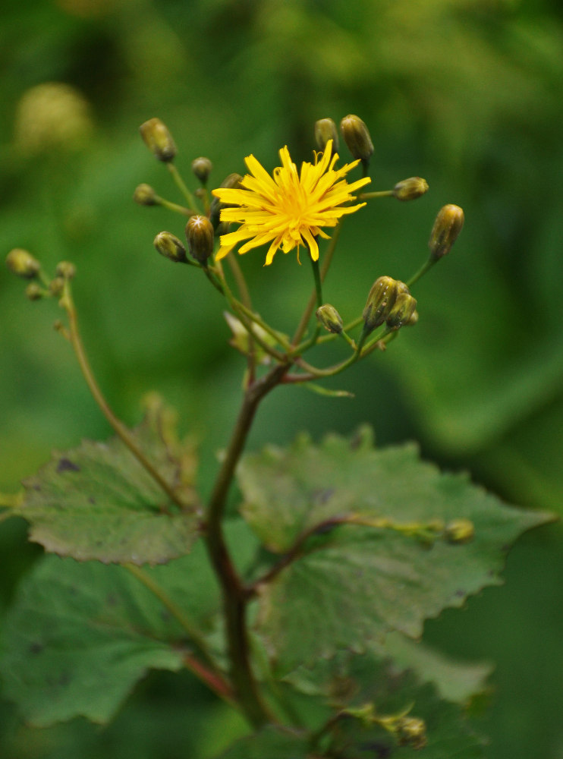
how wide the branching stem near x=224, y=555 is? 0.4 cm
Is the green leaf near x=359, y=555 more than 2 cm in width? Yep
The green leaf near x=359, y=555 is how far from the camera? 21.2 cm
